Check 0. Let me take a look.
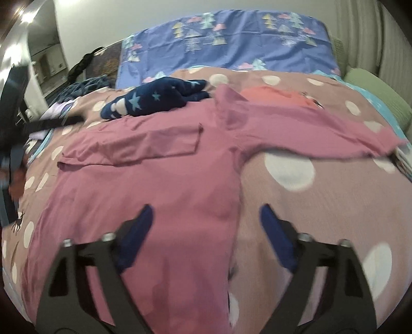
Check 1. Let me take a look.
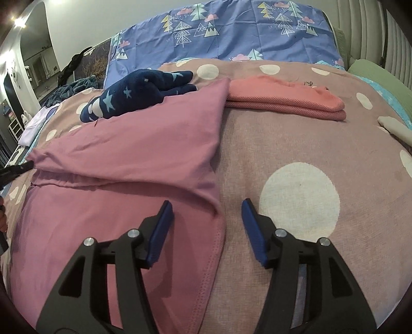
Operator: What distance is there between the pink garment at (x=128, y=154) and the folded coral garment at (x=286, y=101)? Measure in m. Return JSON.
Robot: {"answer_m": 0.194}
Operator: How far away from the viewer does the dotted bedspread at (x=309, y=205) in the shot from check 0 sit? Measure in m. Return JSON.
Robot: {"answer_m": 0.136}
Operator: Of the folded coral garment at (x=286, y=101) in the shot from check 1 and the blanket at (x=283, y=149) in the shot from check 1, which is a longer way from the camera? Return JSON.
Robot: {"answer": "folded coral garment"}
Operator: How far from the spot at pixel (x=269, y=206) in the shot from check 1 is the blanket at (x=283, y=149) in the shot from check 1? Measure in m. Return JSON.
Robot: {"answer_m": 0.056}
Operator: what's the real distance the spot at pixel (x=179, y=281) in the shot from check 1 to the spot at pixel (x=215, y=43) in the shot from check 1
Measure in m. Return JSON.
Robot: {"answer_m": 0.915}
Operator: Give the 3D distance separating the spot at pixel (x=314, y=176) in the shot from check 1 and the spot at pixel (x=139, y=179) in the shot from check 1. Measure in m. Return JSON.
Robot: {"answer_m": 0.144}
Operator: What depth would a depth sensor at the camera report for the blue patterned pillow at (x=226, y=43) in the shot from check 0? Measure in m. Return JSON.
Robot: {"answer_m": 0.726}
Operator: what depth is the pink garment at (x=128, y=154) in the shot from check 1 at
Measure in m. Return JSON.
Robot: {"answer_m": 0.155}
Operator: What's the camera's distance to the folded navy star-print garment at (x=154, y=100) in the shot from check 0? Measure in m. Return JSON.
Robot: {"answer_m": 0.360}
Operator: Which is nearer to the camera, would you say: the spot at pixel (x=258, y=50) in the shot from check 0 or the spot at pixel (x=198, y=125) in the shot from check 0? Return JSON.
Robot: {"answer": "spot at pixel (x=198, y=125) in the shot from check 0"}
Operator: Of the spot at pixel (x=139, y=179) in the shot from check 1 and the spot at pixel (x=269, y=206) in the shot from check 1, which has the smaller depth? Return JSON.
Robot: {"answer": "spot at pixel (x=269, y=206) in the shot from check 1"}
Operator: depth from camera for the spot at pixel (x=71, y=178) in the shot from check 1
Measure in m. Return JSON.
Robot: {"answer_m": 0.158}
